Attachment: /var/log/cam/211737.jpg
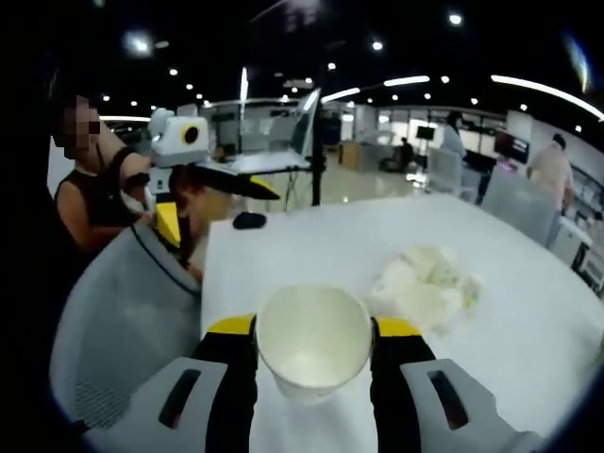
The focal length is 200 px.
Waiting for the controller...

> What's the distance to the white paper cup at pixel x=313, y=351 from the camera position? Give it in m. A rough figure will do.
0.08 m
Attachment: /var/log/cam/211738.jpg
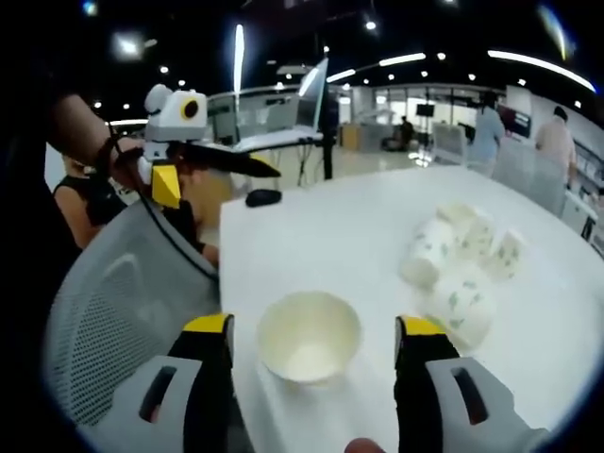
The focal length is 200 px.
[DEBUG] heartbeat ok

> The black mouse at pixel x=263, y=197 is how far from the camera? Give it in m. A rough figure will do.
0.50 m
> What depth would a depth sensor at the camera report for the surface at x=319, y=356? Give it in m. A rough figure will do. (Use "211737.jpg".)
0.08 m
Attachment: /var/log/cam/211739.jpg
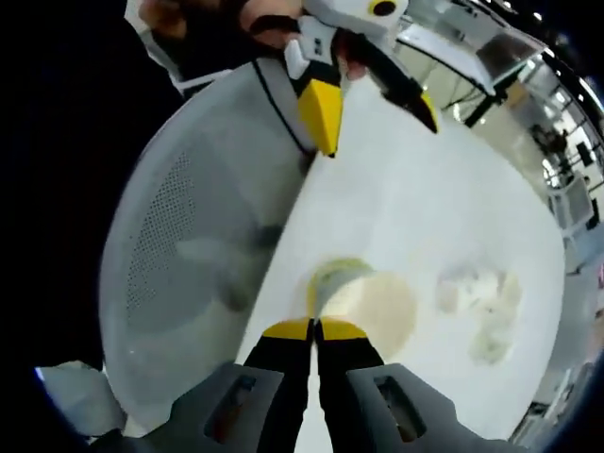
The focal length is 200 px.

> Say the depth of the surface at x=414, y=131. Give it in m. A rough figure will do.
0.34 m
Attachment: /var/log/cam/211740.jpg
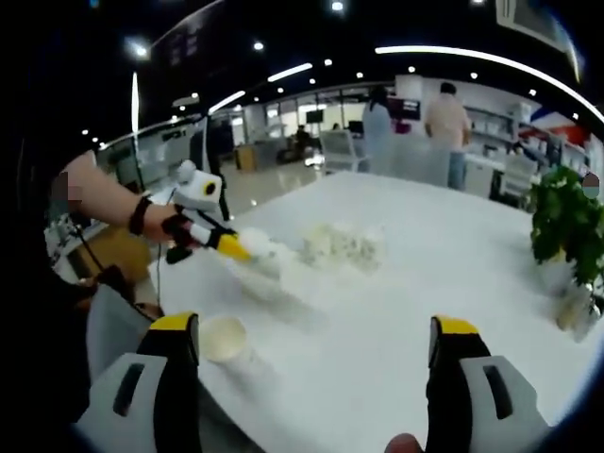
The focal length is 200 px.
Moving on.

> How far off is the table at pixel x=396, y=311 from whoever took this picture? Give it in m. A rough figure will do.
0.32 m
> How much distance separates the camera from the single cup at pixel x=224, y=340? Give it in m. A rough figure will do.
0.20 m
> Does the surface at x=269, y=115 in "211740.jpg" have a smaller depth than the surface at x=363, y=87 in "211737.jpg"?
No
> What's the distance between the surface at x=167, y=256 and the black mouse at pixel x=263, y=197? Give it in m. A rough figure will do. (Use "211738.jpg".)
0.32 m
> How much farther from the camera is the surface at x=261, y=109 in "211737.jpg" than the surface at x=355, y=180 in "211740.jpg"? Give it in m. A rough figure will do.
4.01 m
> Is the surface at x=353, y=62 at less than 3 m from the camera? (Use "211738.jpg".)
No
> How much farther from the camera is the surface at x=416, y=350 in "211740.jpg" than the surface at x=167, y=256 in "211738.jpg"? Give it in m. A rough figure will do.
0.04 m
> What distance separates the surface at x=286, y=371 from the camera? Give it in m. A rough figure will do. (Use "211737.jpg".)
0.07 m
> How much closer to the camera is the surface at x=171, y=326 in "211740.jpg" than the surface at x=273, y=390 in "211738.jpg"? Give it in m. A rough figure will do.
0.07 m
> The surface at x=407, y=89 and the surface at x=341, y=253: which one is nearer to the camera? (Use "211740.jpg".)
The surface at x=341, y=253
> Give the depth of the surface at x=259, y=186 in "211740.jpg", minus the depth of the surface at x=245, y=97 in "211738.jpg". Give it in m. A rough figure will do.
-0.94 m
